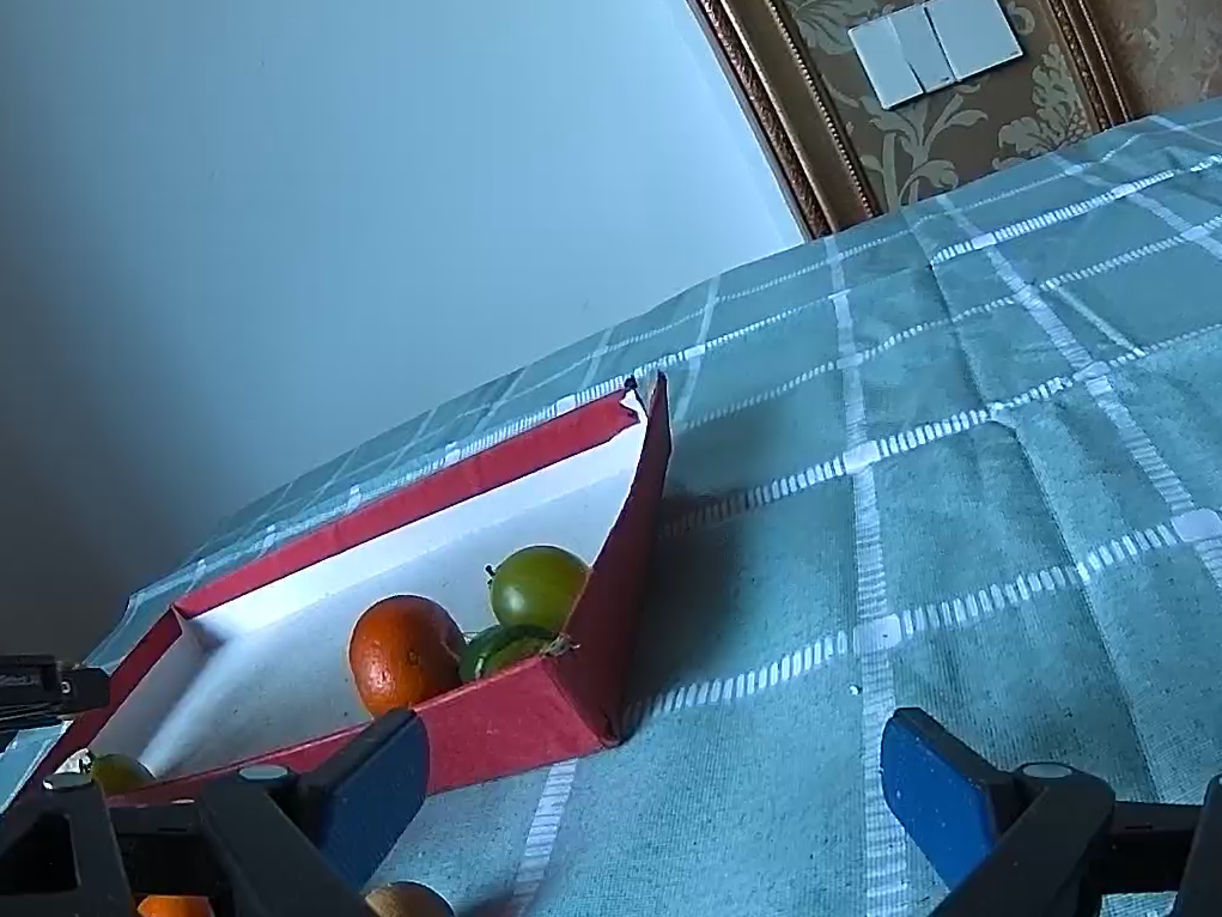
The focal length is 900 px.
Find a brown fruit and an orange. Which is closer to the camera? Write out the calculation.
Brown fruit: at (409, 908), depth: about 18.5 cm
Orange: at (402, 654), depth: about 27.0 cm
Depths: 18.5 < 27.0
Closer: brown fruit
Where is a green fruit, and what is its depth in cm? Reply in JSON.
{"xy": [535, 583], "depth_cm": 28.3}
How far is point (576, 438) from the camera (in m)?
0.404
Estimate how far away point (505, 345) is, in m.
0.951
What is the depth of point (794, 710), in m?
0.219
